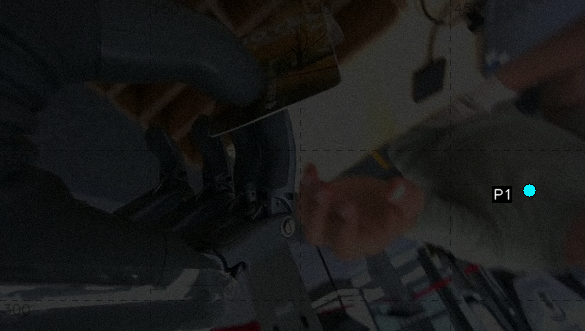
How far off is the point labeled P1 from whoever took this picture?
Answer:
50.4 cm
